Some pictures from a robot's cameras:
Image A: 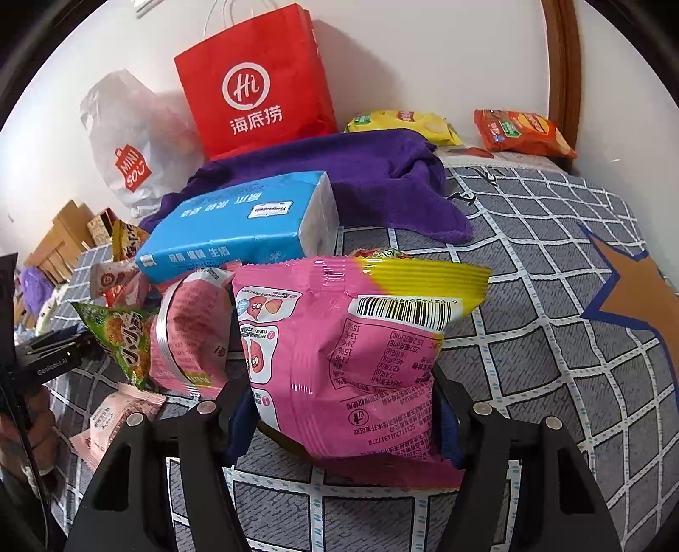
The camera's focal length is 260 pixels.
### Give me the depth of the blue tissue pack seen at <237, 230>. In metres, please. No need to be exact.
Seen from the camera, the blue tissue pack seen at <237, 230> lies at a depth of 0.14 m.

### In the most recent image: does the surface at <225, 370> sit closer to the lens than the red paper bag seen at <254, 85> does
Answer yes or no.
yes

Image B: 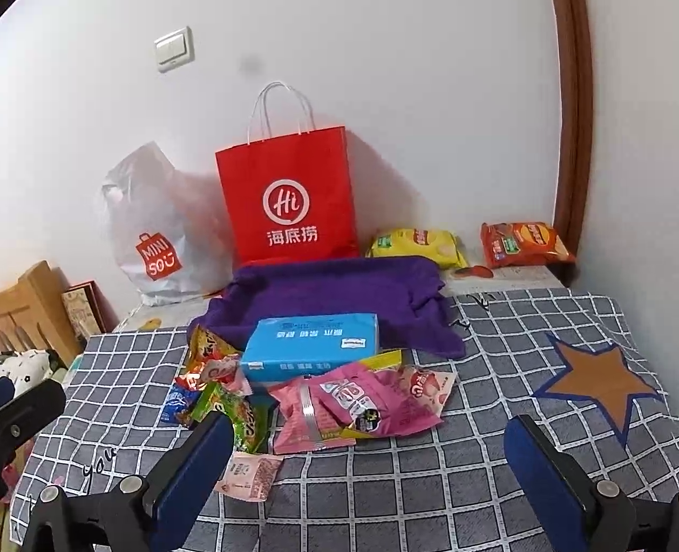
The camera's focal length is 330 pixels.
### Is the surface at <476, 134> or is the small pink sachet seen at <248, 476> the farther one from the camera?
Of the surface at <476, 134> and the small pink sachet seen at <248, 476>, the one farther from the camera is the surface at <476, 134>.

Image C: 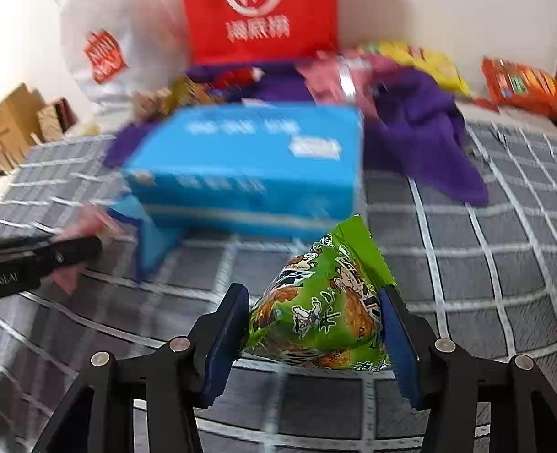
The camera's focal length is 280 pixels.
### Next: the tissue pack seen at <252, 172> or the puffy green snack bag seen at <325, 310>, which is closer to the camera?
Out of the tissue pack seen at <252, 172> and the puffy green snack bag seen at <325, 310>, closest to the camera is the puffy green snack bag.

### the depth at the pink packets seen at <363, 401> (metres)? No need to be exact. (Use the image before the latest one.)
The pink packets seen at <363, 401> sit 0.28 m from the camera.

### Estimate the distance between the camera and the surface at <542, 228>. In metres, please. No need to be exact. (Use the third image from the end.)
The surface at <542, 228> appears at a camera distance of 0.18 m.

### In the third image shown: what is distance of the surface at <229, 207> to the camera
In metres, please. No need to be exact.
The depth at the surface at <229, 207> is 0.17 m.

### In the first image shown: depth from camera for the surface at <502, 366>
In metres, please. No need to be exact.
The distance between the lens and the surface at <502, 366> is 0.11 m.

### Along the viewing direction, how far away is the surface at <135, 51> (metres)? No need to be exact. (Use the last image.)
The surface at <135, 51> has a depth from the camera of 0.35 m.

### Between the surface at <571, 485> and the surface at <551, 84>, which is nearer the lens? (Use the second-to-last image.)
Of the surface at <551, 84> and the surface at <571, 485>, the camera is closer to the surface at <571, 485>.

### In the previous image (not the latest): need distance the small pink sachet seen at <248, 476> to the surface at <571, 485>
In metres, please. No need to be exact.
The 3D distance between the small pink sachet seen at <248, 476> and the surface at <571, 485> comes to 0.27 m.

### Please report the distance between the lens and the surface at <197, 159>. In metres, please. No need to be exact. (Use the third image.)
As far as I can tell, the surface at <197, 159> is 0.16 m from the camera.

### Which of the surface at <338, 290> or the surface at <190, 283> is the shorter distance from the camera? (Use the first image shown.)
Between the surface at <338, 290> and the surface at <190, 283>, the one closer to the camera is the surface at <338, 290>.

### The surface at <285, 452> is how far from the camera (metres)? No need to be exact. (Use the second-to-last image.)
The camera is separated from the surface at <285, 452> by 0.30 m.

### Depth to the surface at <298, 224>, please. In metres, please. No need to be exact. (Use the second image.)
The camera is separated from the surface at <298, 224> by 0.60 m.

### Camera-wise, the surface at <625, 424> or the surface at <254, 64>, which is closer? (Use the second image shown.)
Of the surface at <625, 424> and the surface at <254, 64>, the one in front from the camera's view is the surface at <625, 424>.

